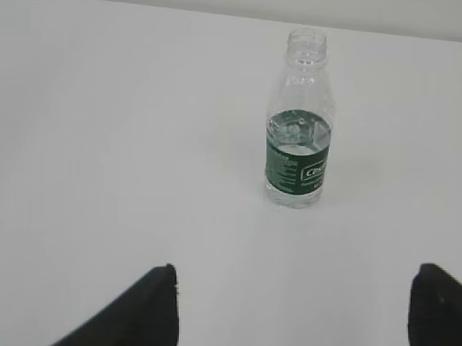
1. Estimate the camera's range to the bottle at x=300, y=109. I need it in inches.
It's 14.3in away.
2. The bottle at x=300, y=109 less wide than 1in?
No
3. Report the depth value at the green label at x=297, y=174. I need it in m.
Roughly 0.403m from the viewpoint.
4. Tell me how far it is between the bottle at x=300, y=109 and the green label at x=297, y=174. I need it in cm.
I'd say 6.5cm.
